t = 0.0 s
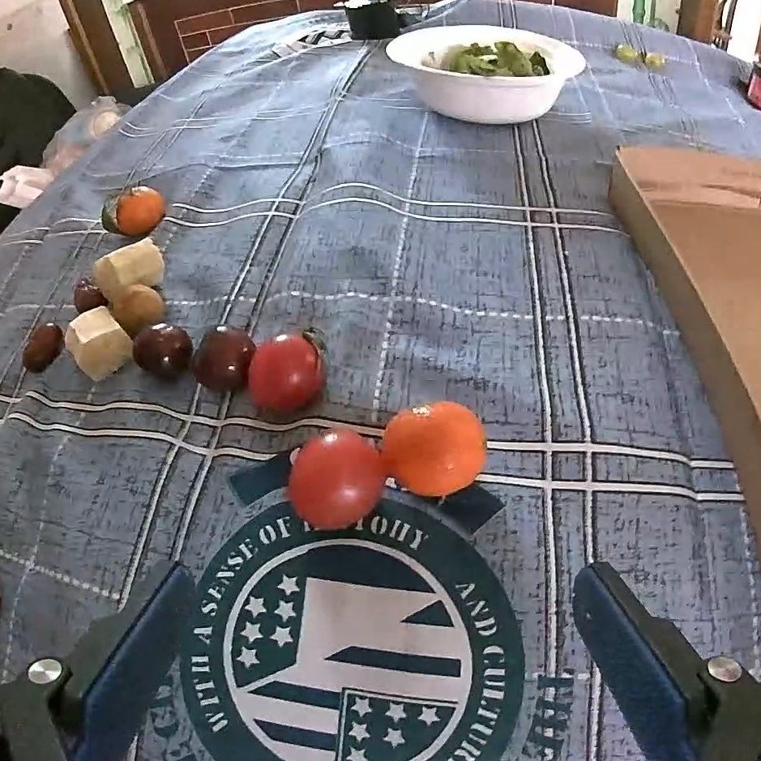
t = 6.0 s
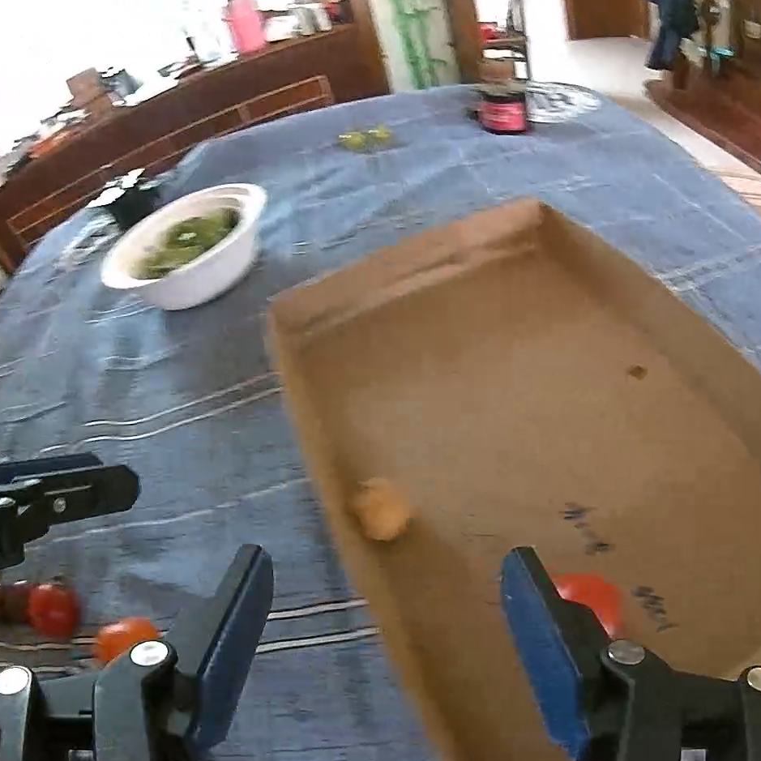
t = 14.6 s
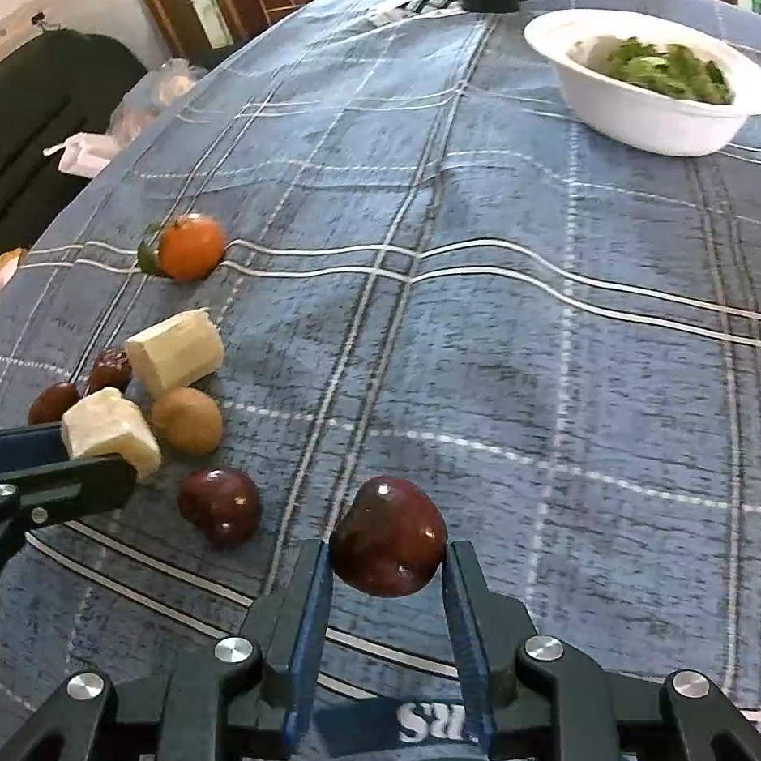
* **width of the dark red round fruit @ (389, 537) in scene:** 0.026 m.
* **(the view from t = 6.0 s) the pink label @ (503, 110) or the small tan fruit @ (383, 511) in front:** The small tan fruit.
